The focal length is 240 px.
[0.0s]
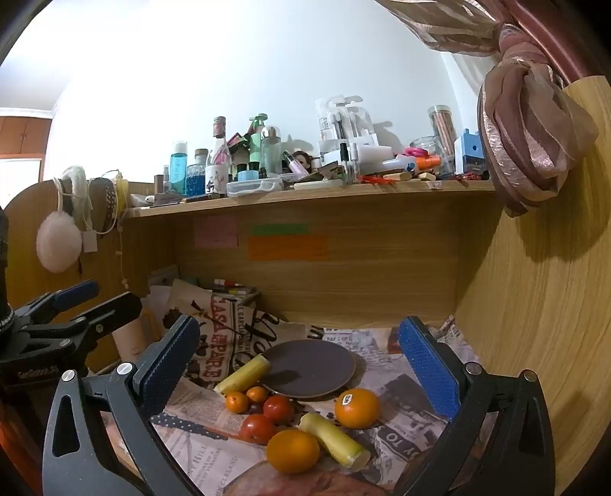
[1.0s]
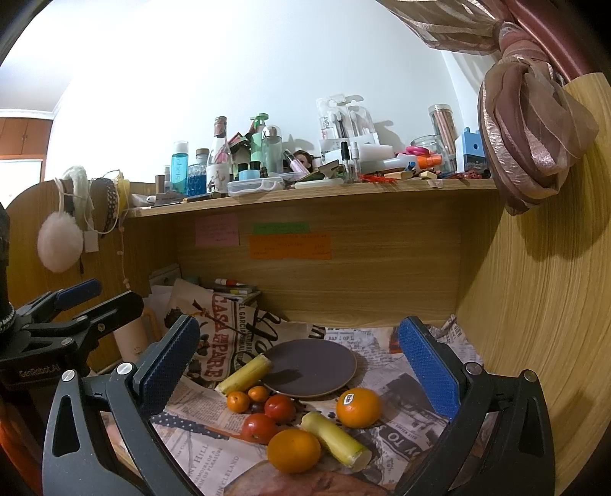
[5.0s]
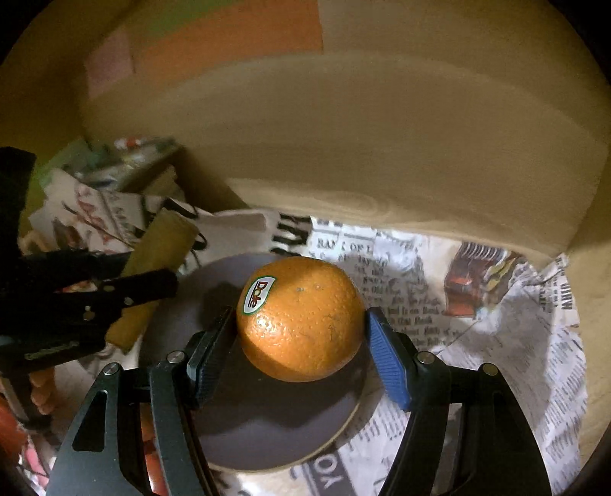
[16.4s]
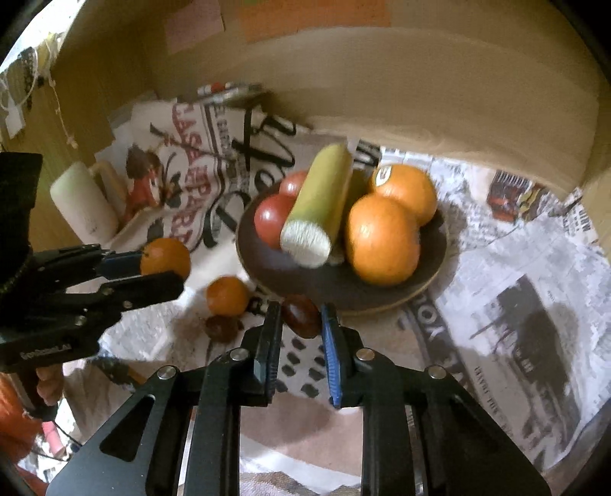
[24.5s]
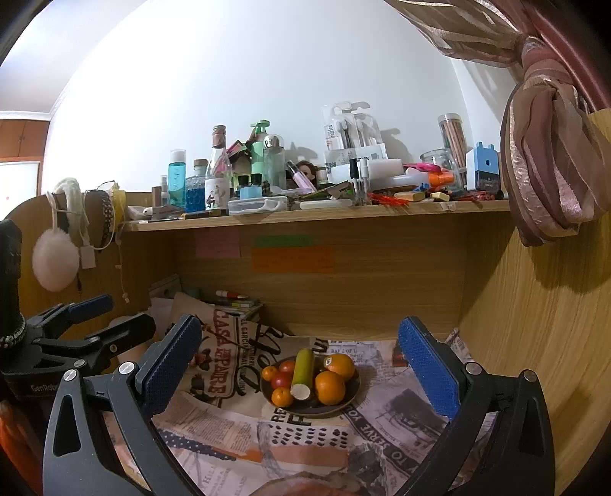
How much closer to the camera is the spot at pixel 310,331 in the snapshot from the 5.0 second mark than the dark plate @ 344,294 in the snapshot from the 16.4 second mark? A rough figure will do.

67 millimetres

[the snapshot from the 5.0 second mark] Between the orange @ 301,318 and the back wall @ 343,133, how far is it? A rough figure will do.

163 millimetres

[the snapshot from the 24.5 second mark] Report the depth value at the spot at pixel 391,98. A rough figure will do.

438 millimetres

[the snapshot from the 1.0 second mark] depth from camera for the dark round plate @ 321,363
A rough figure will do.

440 millimetres

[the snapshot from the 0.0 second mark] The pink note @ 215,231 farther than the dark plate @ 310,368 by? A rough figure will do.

186 millimetres

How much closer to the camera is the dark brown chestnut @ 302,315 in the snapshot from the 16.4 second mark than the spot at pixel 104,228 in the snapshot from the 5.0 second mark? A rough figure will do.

91 millimetres

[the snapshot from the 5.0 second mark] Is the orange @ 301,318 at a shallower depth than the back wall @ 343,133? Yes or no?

yes

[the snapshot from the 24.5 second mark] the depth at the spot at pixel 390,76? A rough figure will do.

424 millimetres

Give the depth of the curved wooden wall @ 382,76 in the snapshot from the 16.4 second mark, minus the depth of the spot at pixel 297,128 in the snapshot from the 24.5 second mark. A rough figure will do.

-292 millimetres

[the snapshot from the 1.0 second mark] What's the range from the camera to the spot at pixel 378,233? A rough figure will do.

504 millimetres

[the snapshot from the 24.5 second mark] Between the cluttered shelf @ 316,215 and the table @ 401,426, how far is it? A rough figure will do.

358 millimetres

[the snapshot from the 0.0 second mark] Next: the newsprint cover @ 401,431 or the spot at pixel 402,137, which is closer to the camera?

the newsprint cover @ 401,431

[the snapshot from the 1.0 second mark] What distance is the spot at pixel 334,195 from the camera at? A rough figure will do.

311 millimetres

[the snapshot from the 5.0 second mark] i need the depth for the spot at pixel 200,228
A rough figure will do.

238 millimetres

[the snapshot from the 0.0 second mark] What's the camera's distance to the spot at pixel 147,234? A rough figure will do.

542 millimetres

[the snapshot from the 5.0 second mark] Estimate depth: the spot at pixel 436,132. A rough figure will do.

152 millimetres

